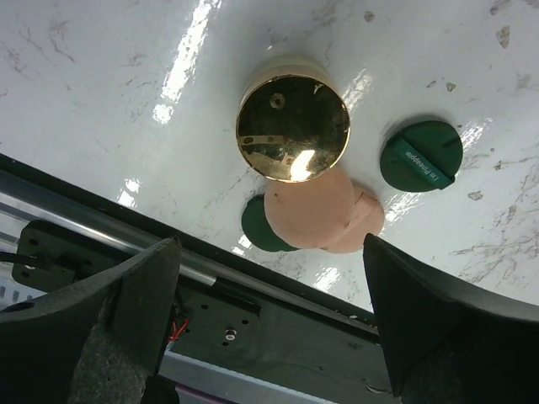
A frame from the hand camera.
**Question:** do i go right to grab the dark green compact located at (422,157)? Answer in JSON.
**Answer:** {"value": true}

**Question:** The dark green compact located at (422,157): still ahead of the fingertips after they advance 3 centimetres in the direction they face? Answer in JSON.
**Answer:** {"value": true}

